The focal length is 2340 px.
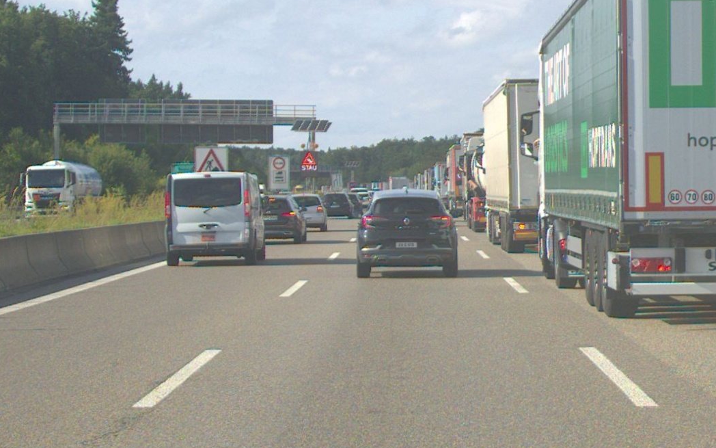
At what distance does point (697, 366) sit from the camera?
19719 mm

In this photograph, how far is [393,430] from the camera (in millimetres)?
14946

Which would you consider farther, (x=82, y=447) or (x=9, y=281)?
(x=9, y=281)

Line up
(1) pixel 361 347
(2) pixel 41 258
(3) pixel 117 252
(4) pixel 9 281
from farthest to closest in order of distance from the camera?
1. (3) pixel 117 252
2. (2) pixel 41 258
3. (4) pixel 9 281
4. (1) pixel 361 347

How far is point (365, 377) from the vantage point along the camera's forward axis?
62.3 ft

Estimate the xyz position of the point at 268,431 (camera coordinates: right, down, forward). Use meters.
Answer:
(-0.56, 1.29, 14.72)

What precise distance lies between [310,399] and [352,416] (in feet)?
4.74

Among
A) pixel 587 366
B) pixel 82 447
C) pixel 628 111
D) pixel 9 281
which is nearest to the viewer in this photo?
pixel 82 447

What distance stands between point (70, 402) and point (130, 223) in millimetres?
35771

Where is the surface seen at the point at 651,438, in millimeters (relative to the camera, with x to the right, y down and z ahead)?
(1809, 1312, 14384)

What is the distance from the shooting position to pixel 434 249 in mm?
40067

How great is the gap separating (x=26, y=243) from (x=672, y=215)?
17.7 m

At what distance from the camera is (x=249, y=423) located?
15.6m

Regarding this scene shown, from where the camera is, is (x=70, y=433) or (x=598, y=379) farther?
(x=598, y=379)

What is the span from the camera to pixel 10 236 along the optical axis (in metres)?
39.7

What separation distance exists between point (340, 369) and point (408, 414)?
4113mm

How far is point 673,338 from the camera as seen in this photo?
23620mm

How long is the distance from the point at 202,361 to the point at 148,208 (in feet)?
130

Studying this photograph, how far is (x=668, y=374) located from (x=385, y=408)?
350 cm

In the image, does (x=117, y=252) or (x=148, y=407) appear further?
(x=117, y=252)

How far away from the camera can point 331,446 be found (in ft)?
45.9

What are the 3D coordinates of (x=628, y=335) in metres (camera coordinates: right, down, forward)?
(2.79, 1.14, 24.08)

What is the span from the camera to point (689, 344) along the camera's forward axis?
927 inches
